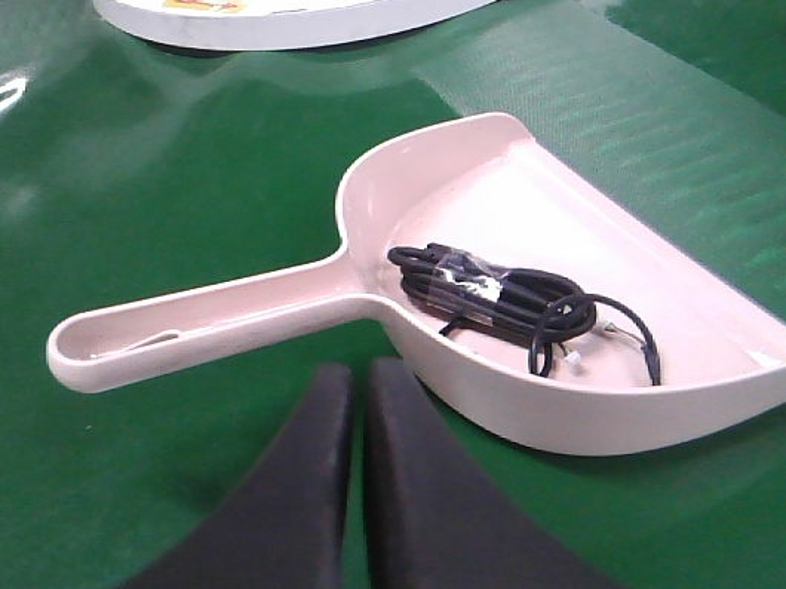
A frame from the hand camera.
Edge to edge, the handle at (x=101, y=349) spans 29 millimeters.
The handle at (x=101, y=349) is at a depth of 274 millimeters.
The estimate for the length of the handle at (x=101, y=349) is 125 millimeters.
